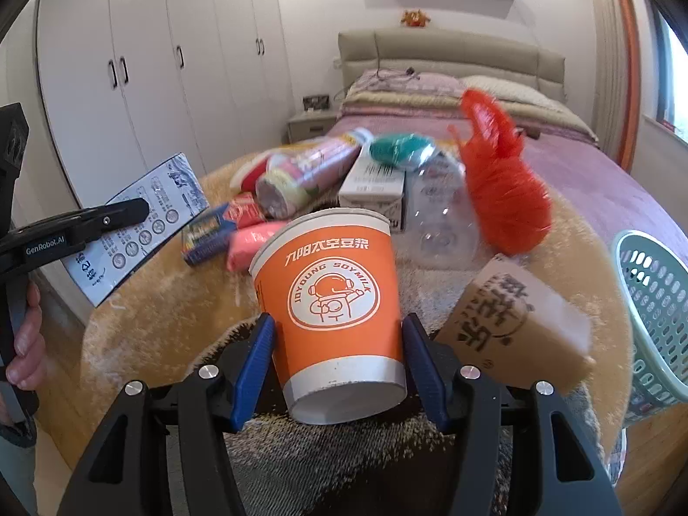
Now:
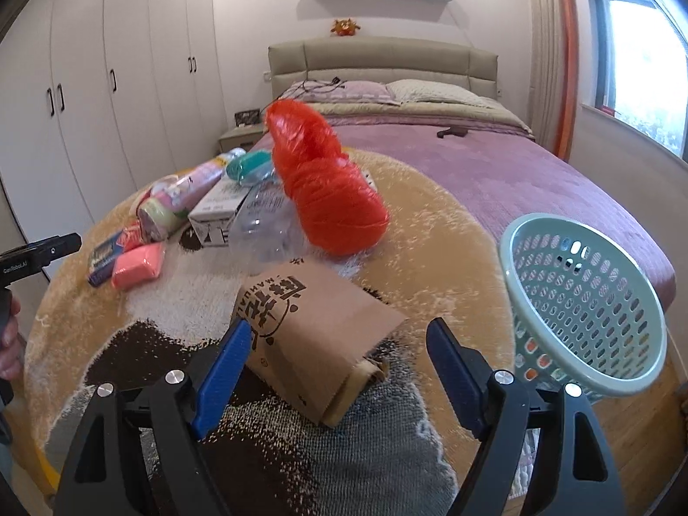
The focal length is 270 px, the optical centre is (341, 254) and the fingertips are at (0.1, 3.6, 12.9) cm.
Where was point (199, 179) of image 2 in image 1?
[330, 156]
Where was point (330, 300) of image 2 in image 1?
[547, 300]
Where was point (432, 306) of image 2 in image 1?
[585, 309]
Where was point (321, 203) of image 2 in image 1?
[513, 202]
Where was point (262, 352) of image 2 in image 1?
[490, 353]
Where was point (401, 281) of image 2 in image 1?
[560, 284]
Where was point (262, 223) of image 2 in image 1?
[447, 214]
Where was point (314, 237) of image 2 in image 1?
[496, 235]
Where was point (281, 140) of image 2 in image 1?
[484, 133]
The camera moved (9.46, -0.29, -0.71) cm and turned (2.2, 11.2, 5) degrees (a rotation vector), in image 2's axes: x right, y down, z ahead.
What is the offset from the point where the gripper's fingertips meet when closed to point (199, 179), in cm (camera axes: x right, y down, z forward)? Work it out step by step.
Same point in image 1: (330, 156)
Lens distortion: too large to triangulate
Depth ≈ 28.0 cm
Right of the camera ≈ -16.8 cm
Down from the camera ≈ -8.9 cm
Offset = (right, down, depth) − fingertips = (-16.8, -8.9, 28.0) − (0.1, 3.6, 12.9) = (-16.9, -12.5, 15.1) cm
Between the fingers? no
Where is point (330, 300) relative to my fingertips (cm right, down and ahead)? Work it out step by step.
Same point in image 1: (547, 300)
Lens distortion: too large to triangulate
Depth ≈ 13.6 cm
Right of the camera = (x − centre x) × depth / focal length = (330 − 341) × 13.6 / 270 = -0.6 cm
Down from the camera = (y − centre y) × depth / focal length = (300 − 254) × 13.6 / 270 = 2.3 cm
Offset = (right, down, depth) − fingertips = (-0.6, 2.3, 13.6) − (0.1, 3.6, 12.9) = (-0.7, -1.3, 0.7) cm
Between the fingers? maybe
